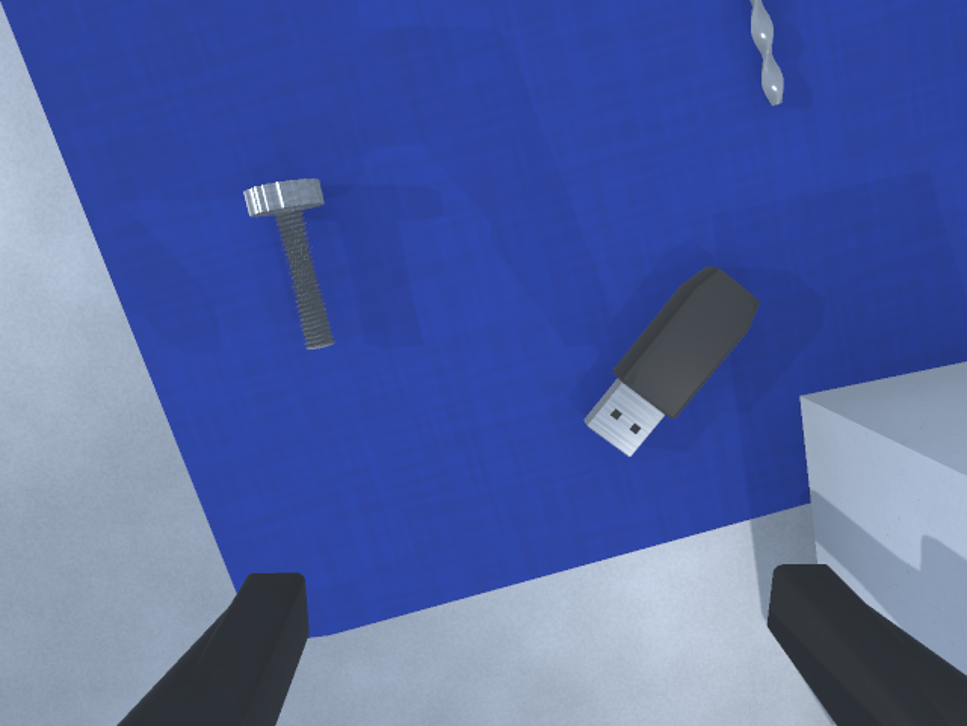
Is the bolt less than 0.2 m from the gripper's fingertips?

Yes

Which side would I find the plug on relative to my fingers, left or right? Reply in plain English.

Confirmed: right.

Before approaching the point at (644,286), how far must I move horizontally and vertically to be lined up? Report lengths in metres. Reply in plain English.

Roughly 0.027 m to the right and 0.039 m up.

